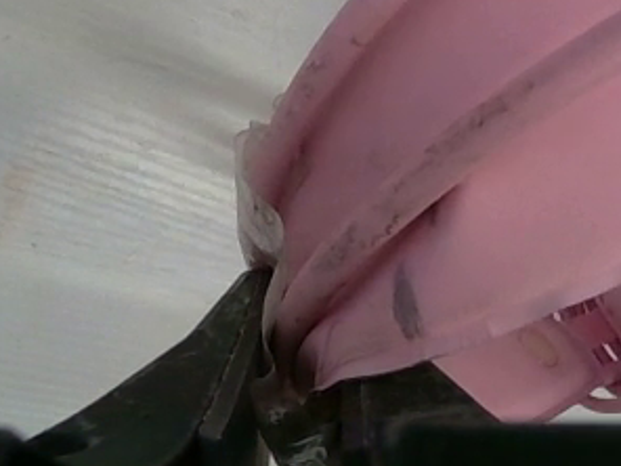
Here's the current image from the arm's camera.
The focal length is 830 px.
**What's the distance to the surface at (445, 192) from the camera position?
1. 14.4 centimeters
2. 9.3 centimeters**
2. 9.3 centimeters

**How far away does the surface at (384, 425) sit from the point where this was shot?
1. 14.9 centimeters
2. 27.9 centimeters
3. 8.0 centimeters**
3. 8.0 centimeters

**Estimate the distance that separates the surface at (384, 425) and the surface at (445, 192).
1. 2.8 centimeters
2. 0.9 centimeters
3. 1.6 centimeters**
1. 2.8 centimeters

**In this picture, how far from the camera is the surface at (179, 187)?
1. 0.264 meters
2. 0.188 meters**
1. 0.264 meters

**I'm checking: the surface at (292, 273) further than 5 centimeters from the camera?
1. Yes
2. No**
1. Yes

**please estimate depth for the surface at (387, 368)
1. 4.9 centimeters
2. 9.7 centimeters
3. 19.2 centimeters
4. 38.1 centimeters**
2. 9.7 centimeters

